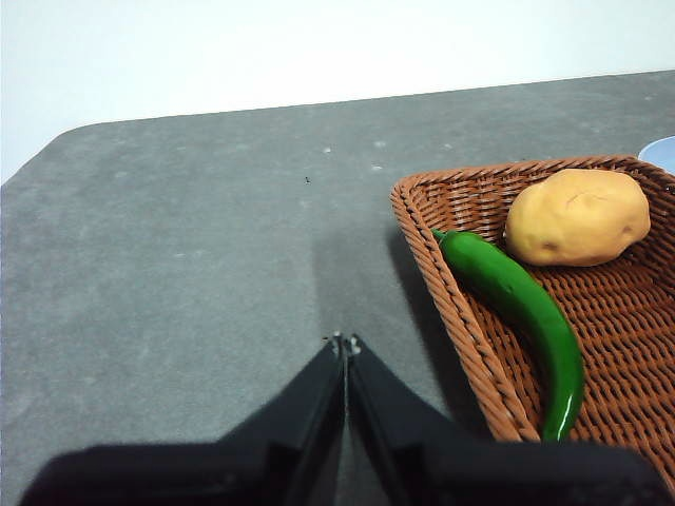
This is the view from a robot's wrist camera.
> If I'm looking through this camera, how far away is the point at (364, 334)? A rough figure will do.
30 cm
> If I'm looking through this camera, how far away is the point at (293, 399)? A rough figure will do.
9 cm
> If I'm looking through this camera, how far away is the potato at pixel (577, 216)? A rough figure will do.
29 cm
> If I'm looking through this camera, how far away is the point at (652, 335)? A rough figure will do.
27 cm
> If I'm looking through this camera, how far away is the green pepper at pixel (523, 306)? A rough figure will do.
26 cm
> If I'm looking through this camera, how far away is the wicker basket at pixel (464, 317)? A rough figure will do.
23 cm
